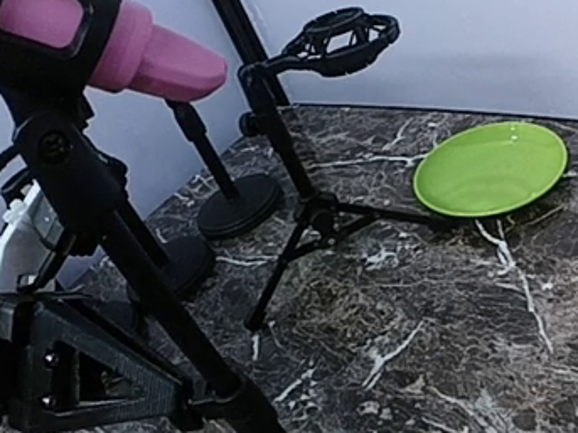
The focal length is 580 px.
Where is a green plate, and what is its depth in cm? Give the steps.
Pixel: (494, 169)
Opposite edges: (413, 185), (567, 154)
Span in pixels = √((567 - 413)² + (185 - 154)²) = 157 px
Real span ≈ 15.1 cm
Distance = focal length × real span / span in pixels = 580 × 15.1 / 157 = 55.8 cm
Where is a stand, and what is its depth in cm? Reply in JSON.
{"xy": [322, 42], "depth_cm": 45.2}
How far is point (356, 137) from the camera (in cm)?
72.3
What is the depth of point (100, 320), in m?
0.272
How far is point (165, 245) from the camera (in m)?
0.660
